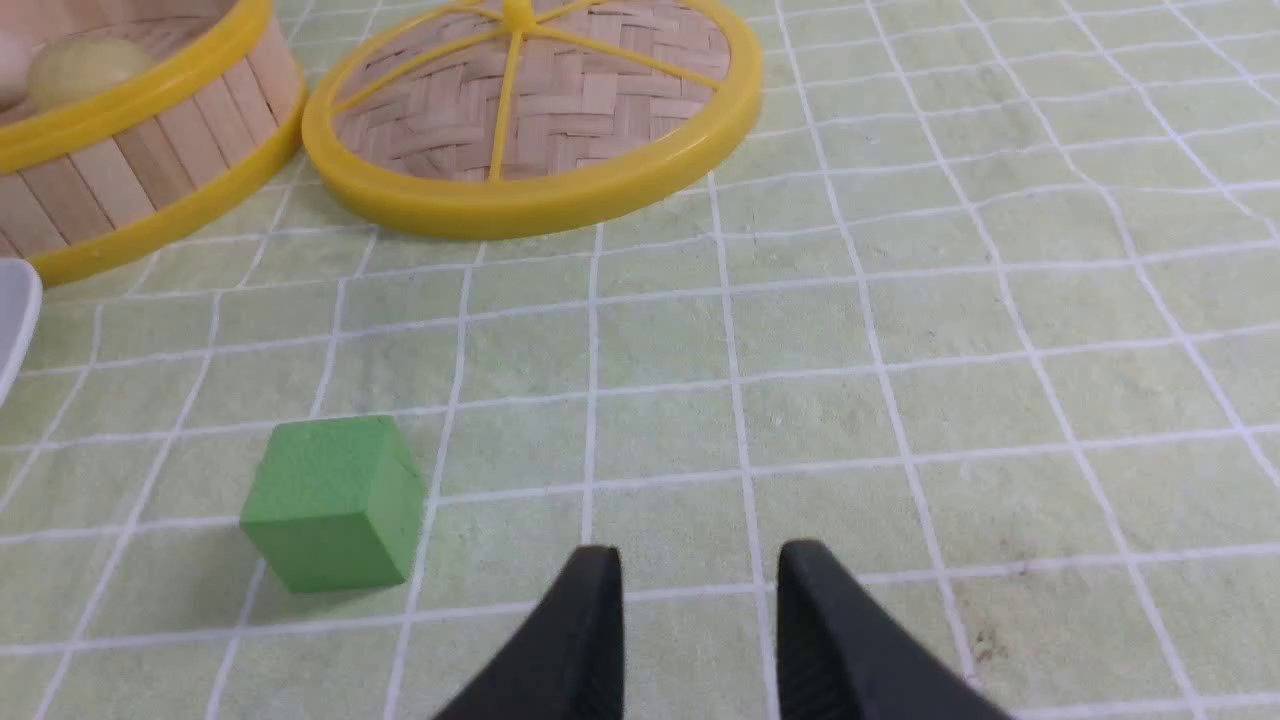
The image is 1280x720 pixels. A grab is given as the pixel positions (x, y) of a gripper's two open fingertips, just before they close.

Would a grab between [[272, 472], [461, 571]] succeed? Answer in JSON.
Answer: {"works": true}

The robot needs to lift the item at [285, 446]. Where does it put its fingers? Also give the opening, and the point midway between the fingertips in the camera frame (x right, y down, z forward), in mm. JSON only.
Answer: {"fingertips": [[280, 636], [448, 438]], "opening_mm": 76, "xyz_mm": [-84, 45, 267]}

